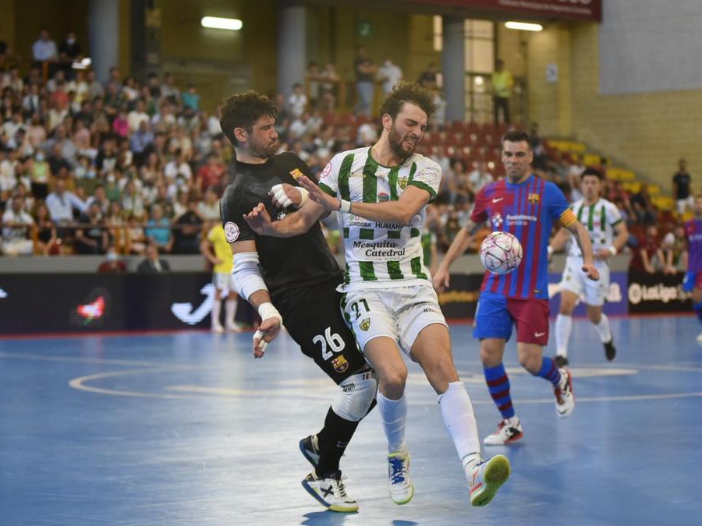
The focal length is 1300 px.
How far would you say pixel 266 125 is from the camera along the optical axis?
24.6 feet

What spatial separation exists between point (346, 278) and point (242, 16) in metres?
32.2

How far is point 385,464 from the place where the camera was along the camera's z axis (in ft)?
29.4

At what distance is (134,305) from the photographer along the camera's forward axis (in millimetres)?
22875

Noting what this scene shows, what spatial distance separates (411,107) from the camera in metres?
7.43

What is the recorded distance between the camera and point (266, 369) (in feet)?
52.0

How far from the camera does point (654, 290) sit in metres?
29.3

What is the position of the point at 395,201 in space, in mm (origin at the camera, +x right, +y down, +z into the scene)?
(250, -349, 7353)

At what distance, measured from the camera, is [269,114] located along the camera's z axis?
753cm

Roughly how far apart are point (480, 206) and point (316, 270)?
340 cm

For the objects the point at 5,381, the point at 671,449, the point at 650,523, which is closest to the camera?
the point at 650,523

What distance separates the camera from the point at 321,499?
7482 mm

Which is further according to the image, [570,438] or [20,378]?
[20,378]

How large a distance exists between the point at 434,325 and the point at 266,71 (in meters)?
32.7

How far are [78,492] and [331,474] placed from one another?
1598mm

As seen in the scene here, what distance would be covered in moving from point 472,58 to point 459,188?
12485 millimetres

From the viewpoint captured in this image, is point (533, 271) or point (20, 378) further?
point (20, 378)

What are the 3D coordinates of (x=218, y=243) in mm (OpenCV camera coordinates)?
(-2325, -343, 22886)

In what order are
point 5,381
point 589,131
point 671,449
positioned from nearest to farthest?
point 671,449 < point 5,381 < point 589,131

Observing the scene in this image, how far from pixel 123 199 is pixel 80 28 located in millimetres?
13910

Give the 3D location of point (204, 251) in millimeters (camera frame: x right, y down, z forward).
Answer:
(-2591, -208, 23063)

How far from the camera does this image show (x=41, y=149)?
24.3 m

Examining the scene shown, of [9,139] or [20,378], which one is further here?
[9,139]
